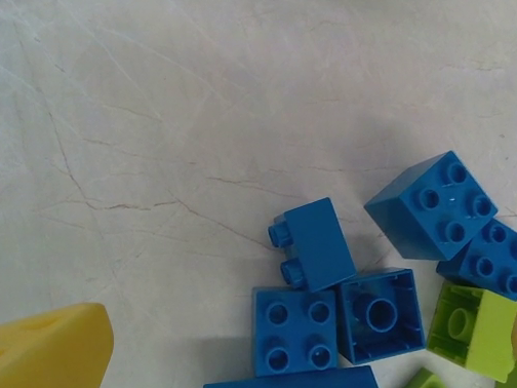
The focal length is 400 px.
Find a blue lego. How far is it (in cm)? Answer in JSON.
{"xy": [308, 231], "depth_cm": 15.0}
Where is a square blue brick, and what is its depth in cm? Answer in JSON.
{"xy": [294, 319], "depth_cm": 15.3}
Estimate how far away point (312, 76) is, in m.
0.196
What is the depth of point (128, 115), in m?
0.173
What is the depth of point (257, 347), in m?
0.149
